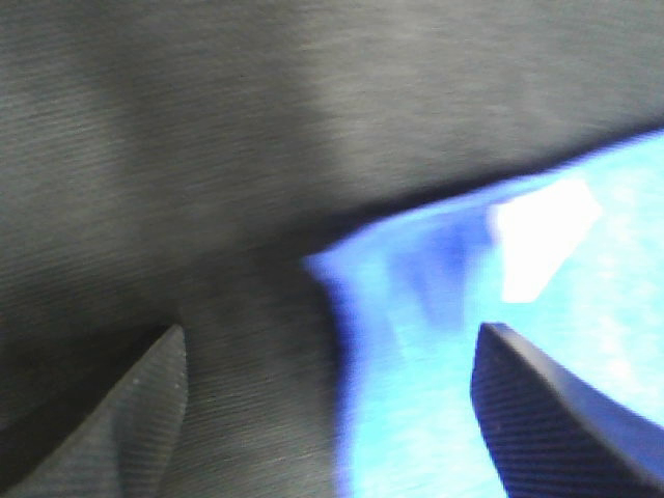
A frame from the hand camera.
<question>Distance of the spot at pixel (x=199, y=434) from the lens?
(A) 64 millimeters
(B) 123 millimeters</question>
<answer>B</answer>
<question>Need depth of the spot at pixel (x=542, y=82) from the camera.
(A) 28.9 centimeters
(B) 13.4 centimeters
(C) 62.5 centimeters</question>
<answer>B</answer>
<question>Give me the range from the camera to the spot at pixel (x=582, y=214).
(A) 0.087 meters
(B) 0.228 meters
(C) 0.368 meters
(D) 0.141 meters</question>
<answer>D</answer>
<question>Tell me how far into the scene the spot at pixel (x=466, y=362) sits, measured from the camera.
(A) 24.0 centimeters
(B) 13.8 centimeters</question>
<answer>B</answer>
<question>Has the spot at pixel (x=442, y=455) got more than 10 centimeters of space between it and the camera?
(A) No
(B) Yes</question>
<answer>B</answer>
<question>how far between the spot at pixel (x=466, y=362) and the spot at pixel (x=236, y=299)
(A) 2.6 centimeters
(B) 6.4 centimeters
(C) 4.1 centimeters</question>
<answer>B</answer>
